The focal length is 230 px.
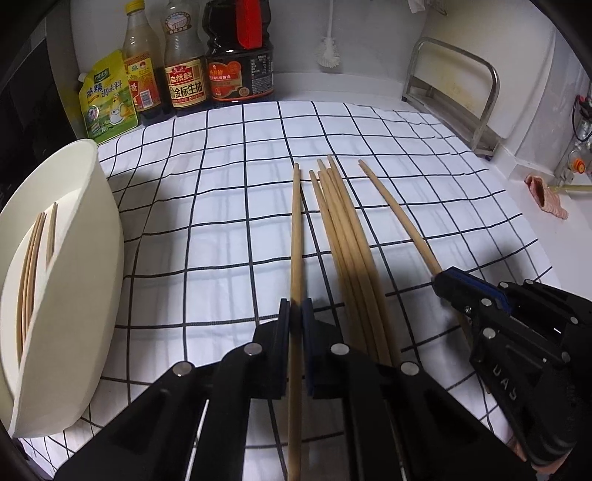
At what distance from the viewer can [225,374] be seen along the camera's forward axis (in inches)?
2.41

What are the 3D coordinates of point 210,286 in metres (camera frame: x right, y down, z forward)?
(-0.057, 0.025, 0.142)

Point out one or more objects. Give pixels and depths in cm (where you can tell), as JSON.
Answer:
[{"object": "metal rack", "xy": [463, 96]}, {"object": "checked cloth", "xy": [222, 185], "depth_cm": 19.5}, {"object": "white holder", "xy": [84, 240]}, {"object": "yellow pouch", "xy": [106, 104]}]

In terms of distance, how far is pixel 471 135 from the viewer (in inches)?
10.63

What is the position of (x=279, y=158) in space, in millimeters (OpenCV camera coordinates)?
(-16, -92, 219)

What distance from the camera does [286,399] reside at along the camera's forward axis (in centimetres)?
10.6

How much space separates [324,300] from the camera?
5.50 inches

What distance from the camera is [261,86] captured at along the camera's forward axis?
0.27m

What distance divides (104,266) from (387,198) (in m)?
0.23

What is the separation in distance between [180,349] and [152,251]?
0.268 ft

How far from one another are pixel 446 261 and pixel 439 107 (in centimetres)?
40.1

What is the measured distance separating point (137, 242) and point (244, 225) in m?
0.10

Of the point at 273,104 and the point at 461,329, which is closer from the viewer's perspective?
the point at 461,329

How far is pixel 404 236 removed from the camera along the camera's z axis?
0.17 m

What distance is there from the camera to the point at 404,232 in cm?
17.2

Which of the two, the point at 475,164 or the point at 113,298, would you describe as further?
the point at 475,164

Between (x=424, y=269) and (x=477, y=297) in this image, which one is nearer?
(x=477, y=297)

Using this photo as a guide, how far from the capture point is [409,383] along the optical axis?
5.7 centimetres
